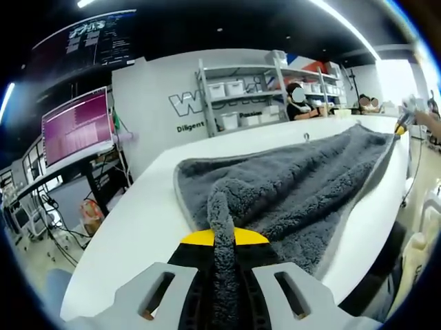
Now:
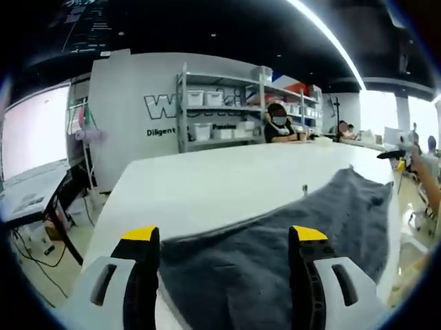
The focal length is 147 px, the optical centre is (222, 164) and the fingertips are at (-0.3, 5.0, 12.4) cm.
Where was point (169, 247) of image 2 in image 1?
[187, 164]
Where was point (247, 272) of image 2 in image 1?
[240, 176]
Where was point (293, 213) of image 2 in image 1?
[290, 149]
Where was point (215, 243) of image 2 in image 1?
[221, 167]
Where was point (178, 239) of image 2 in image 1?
[193, 160]
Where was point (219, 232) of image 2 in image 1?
[225, 159]
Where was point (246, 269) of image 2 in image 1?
[240, 175]
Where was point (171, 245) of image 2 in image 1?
[188, 163]
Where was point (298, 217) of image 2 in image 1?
[294, 151]
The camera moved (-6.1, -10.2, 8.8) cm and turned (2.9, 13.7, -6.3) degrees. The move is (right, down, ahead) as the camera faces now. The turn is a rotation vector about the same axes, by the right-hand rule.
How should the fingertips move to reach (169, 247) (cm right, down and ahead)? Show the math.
In image 1: (187, 164)
Lens distortion: too large to triangulate
Depth by eye ≈ 15.9 cm
Right of the camera ≈ -6.9 cm
Down from the camera ≈ 10.8 cm
Offset = (right, down, depth) − fingertips = (-6.9, 10.8, 15.9) − (-0.3, 5.0, 12.4) = (-6.6, 5.8, 3.5) cm
Between the fingers? no
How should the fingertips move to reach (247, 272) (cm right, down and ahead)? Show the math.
In image 1: (240, 176)
Lens distortion: too large to triangulate
Depth by eye ≈ 13.7 cm
Right of the camera ≈ 3.0 cm
Down from the camera ≈ 12.8 cm
Offset = (right, down, depth) − fingertips = (3.0, 12.8, 13.7) − (-0.3, 5.0, 12.4) = (3.3, 7.8, 1.3) cm
Between the fingers? no
